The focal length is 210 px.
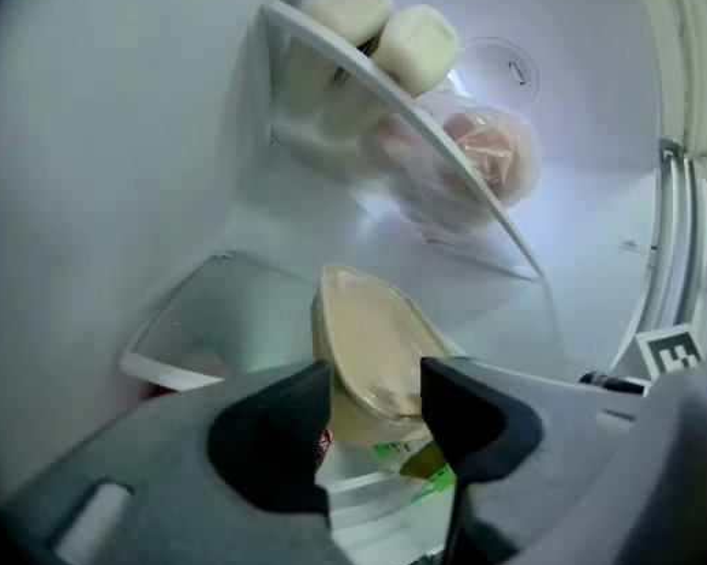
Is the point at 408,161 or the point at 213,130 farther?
the point at 408,161

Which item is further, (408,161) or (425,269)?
(425,269)

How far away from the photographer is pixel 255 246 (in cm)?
33.8

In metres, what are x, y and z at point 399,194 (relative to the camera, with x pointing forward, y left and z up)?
(0.270, -0.063, 0.125)

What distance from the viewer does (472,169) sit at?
0.12 m

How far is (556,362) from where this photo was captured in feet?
0.65

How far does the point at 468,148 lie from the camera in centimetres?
11.1

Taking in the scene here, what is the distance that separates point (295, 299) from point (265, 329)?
82mm

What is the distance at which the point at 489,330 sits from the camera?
0.29m

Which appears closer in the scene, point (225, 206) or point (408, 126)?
point (408, 126)

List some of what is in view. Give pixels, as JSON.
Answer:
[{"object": "glass shelf", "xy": [216, 318]}]

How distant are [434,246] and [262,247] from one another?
1.163 ft

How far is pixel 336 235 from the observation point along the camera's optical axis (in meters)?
0.39

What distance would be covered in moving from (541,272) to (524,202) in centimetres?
13.6

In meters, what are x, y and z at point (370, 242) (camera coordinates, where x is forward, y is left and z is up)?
(0.418, -0.035, 0.083)

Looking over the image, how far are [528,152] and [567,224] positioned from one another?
21.9 cm

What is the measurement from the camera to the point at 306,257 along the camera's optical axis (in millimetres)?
381

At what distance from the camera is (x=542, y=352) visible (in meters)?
0.22
